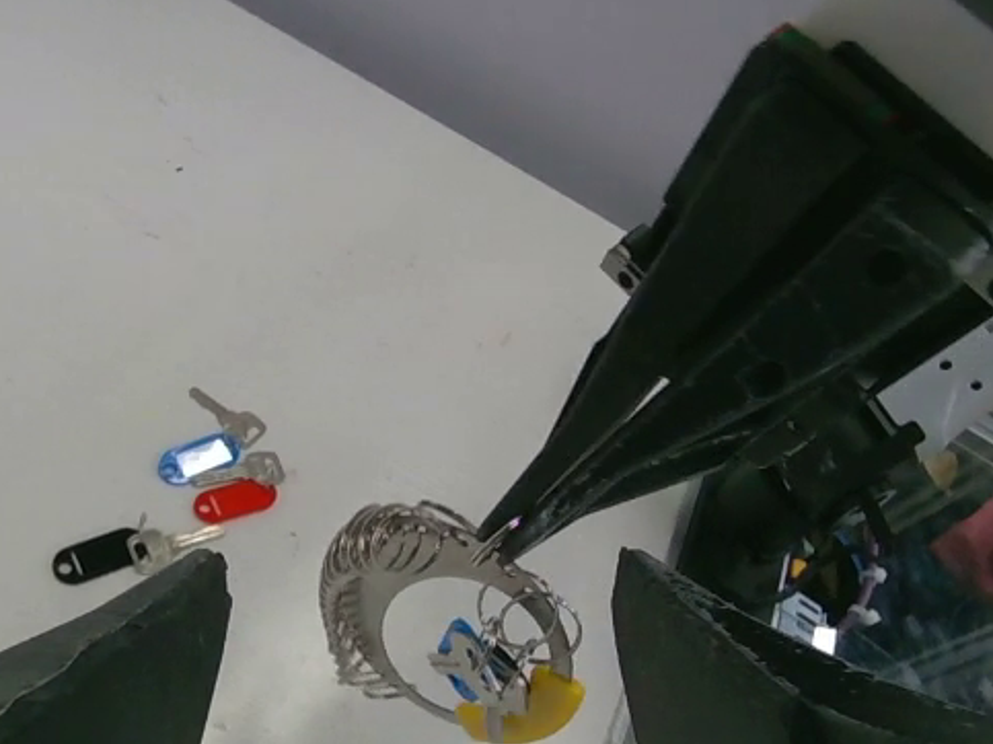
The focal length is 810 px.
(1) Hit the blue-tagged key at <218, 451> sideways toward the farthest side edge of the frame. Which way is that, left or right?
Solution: Right.
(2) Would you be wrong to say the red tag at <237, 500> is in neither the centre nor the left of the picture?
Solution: Yes.
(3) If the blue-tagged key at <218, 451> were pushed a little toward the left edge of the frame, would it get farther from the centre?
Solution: Yes.
